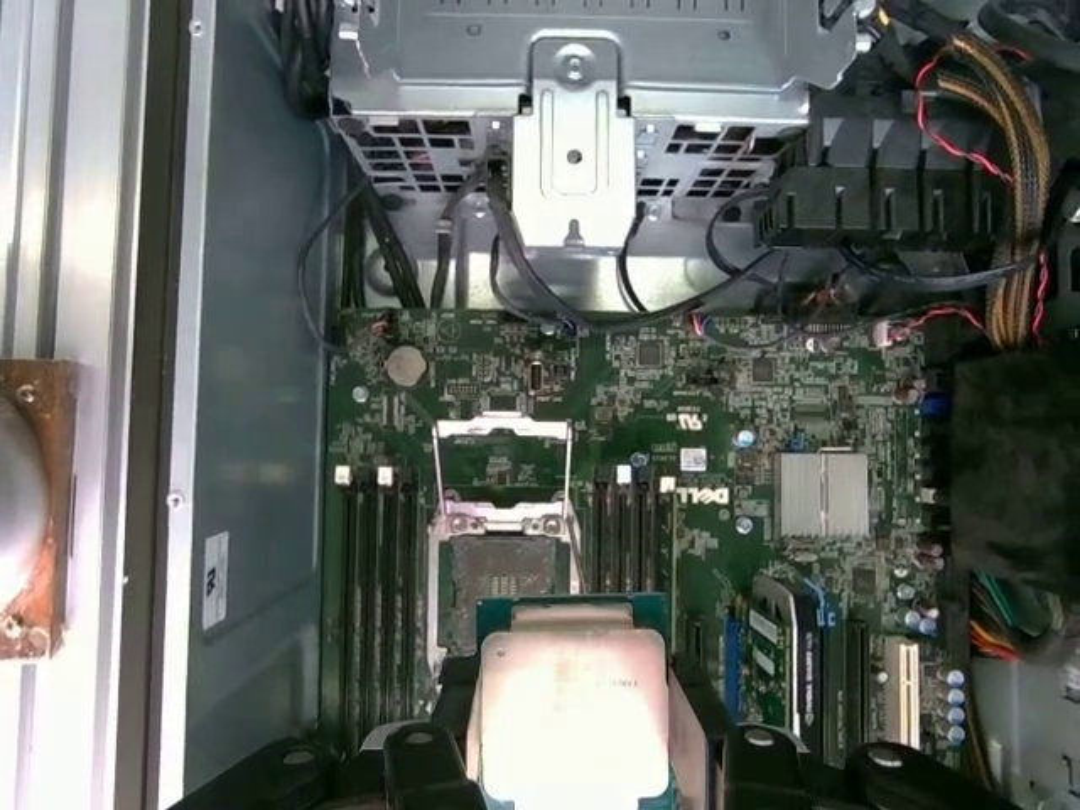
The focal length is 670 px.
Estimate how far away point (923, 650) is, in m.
0.33
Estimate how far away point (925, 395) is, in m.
0.34
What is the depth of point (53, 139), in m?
0.37
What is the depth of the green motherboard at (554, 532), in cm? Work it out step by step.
Physical size ~ 30.0 cm
Edge pixels: (324, 527), (918, 542)
Size in the image = sqrt((918 - 324)**2 + (542 - 527)**2) = 594 px
Depth = focal length * physical size / size in the image = 670 * 30.0 / 594 = 33.8 cm
